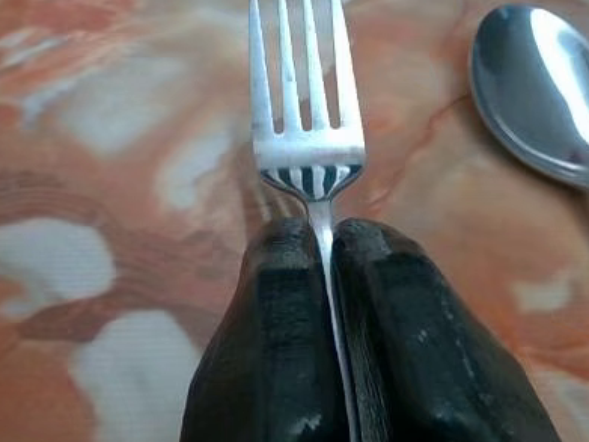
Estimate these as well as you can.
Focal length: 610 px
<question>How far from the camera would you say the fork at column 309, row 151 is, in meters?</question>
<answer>0.132 m.</answer>
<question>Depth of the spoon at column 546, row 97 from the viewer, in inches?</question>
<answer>6.1 in.</answer>
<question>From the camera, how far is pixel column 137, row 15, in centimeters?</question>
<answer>18.5 cm.</answer>
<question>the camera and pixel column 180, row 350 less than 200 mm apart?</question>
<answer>Yes.</answer>
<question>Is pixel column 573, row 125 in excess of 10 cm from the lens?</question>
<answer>Yes.</answer>
